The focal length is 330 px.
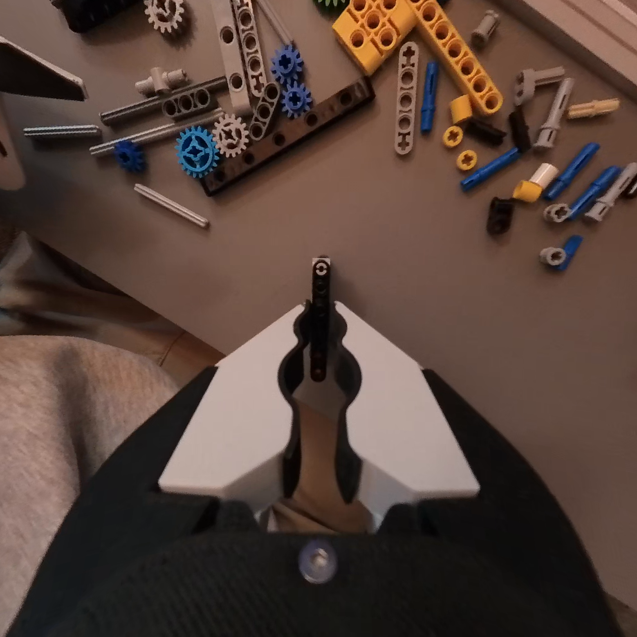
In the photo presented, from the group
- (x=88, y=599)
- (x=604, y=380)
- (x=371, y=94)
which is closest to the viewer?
(x=88, y=599)

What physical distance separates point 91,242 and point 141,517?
17.5cm

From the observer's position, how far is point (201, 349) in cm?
22.9

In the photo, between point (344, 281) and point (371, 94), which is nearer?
point (371, 94)

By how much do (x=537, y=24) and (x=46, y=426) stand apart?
267mm

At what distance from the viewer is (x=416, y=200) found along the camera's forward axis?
6.09 inches

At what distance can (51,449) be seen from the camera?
15.0cm

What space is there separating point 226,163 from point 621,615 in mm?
1736

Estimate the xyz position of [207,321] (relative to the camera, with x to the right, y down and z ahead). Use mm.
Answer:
(-63, 2, 188)

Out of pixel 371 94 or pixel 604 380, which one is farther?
pixel 604 380

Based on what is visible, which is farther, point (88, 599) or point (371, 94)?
point (371, 94)

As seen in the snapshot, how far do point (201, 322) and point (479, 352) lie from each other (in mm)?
152

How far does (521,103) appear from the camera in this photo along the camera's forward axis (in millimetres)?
135

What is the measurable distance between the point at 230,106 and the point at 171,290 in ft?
0.316

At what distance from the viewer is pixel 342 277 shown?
169mm

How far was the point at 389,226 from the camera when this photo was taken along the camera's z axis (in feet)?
0.524

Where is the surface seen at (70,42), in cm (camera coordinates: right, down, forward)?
(-11.4, -12.6, 15.8)

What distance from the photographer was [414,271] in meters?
0.164

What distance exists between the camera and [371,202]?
0.158 metres

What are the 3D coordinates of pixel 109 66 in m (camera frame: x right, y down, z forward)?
(-0.096, -0.116, 0.158)

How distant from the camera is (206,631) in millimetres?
41

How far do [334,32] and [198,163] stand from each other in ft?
0.257

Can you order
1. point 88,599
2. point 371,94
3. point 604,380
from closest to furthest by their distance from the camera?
1. point 88,599
2. point 371,94
3. point 604,380
